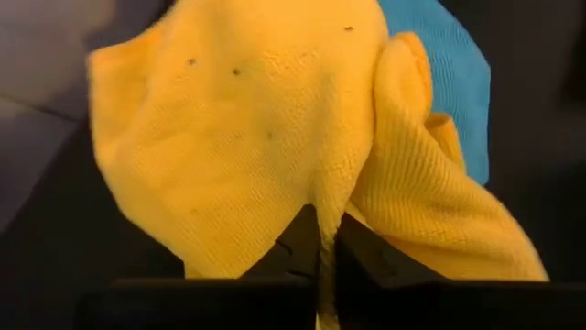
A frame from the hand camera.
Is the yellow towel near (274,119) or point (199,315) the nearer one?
Point (199,315).
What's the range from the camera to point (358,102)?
10cm.
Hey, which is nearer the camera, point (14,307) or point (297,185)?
Point (297,185).
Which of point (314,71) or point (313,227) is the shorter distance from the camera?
Point (313,227).
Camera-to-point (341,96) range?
10cm.
